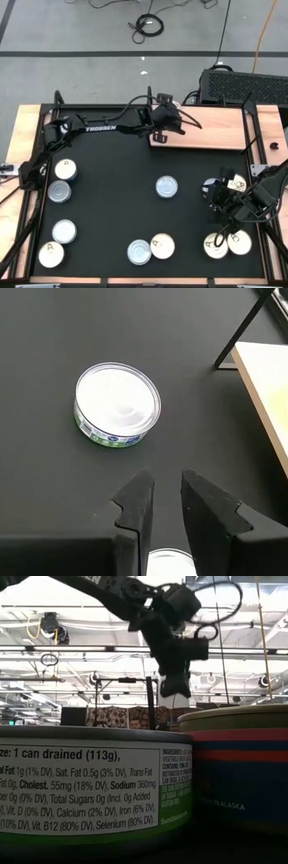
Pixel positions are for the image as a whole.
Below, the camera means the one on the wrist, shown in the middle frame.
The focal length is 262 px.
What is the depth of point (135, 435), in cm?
24.5
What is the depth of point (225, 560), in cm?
6.2
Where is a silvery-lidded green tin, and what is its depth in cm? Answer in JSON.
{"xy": [118, 403], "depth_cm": 25.1}
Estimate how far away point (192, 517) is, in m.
0.087
